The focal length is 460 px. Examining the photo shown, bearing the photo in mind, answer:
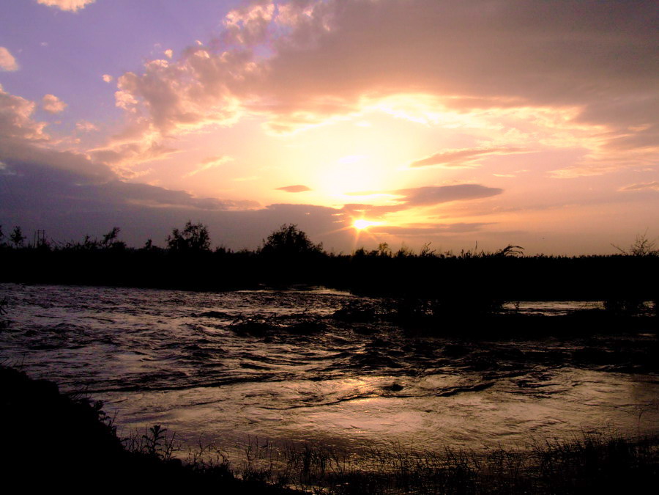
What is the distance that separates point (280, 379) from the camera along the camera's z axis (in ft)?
26.8

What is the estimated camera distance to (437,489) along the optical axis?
13.1 feet

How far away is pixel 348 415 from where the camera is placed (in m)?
6.27

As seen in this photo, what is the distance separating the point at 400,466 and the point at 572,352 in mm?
8024

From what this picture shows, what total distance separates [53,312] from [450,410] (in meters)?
13.5

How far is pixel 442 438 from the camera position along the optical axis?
546 cm

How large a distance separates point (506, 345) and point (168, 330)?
8.91 meters

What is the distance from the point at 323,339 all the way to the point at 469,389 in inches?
205

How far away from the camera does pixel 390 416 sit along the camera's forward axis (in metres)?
6.25

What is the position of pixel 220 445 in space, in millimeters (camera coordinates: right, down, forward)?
(-1205, 2177, 5082)

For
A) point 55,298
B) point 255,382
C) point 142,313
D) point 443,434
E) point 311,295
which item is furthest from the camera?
point 311,295

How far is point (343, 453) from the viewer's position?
4945mm

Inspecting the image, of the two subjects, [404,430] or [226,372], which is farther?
[226,372]

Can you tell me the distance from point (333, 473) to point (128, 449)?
200 cm

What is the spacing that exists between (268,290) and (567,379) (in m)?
20.3

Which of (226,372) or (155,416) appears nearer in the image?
(155,416)

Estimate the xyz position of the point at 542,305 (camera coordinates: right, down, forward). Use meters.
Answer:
(9.73, 2.64, 21.05)

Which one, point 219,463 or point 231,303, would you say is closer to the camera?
point 219,463

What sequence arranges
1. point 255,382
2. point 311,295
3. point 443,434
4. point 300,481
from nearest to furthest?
point 300,481, point 443,434, point 255,382, point 311,295

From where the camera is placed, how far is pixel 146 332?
12.0m

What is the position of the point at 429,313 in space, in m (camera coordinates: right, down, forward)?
(3.64, 2.40, 16.81)

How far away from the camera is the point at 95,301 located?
738 inches

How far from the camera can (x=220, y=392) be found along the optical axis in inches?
285
